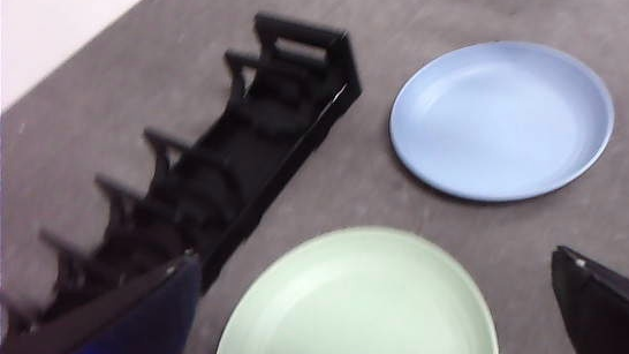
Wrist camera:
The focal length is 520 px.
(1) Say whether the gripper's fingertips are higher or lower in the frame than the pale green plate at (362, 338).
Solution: higher
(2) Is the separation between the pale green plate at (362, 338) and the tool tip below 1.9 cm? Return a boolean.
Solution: false
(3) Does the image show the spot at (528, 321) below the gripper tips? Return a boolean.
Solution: true
